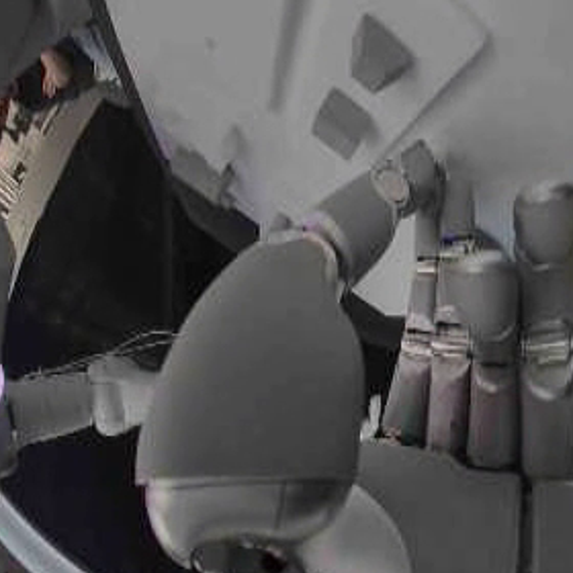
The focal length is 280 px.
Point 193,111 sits 8 in from the camera.
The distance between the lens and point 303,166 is 8 in.
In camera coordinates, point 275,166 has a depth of 9 in.
